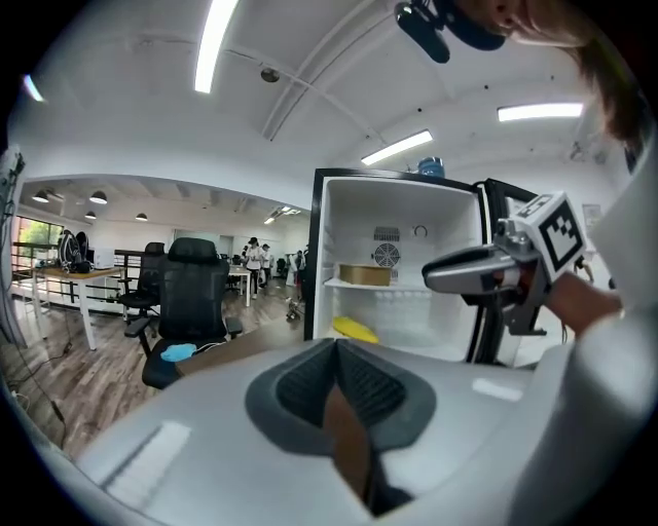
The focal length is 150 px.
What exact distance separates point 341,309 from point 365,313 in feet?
0.272

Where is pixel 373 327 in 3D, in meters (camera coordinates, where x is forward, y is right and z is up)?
(0.503, 0.146, -0.226)

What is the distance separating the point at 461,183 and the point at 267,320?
8.934ft

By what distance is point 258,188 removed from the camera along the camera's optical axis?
8.795 ft

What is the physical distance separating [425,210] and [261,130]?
140.06 inches

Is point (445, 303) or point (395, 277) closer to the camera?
point (445, 303)

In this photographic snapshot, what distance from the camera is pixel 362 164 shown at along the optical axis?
3.324 metres

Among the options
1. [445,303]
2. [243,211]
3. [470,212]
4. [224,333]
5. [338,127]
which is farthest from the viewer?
[243,211]

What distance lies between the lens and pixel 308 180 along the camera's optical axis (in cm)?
338.7

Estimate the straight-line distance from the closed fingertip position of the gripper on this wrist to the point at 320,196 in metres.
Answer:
0.300

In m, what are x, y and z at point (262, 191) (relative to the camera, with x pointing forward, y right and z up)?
(2.744, -1.345, 1.384)

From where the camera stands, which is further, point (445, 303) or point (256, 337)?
point (256, 337)

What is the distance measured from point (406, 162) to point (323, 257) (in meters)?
3.706

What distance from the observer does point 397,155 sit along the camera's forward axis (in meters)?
2.719

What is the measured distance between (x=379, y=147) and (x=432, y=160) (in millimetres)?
3119

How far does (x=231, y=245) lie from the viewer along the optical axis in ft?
15.413

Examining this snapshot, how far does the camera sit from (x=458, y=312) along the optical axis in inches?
13.27

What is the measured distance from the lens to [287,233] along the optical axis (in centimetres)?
530.4

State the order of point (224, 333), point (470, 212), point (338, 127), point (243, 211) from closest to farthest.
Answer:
point (470, 212) → point (224, 333) → point (338, 127) → point (243, 211)

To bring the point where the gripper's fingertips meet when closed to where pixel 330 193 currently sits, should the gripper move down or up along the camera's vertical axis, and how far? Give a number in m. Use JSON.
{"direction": "up", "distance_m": 0.226}

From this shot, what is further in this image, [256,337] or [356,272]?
[256,337]

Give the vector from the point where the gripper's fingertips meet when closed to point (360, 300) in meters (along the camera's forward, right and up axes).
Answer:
(0.409, 0.092, -0.079)

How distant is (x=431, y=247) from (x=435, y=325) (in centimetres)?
26.9

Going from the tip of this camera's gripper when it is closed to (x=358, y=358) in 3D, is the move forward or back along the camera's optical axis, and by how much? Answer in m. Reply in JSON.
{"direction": "back", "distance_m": 0.030}

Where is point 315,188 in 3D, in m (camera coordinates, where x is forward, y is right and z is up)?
(0.334, -0.037, 0.168)

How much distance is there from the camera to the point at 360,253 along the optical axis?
1.719ft

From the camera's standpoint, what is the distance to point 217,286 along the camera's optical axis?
94.5 cm
